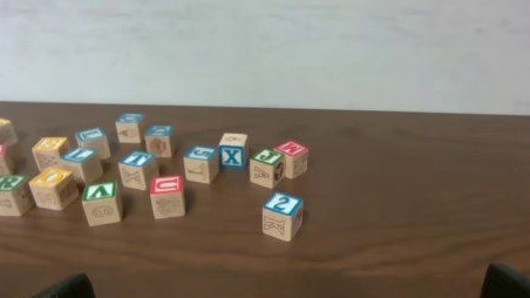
When passing the cube located at (282, 208) over to the green block located at (102, 190), does the object travel rightward in the photo?
No
If someone said the green block located at (102, 190) is to the right of the cube located at (282, 208) in this photo, would they be right?
No
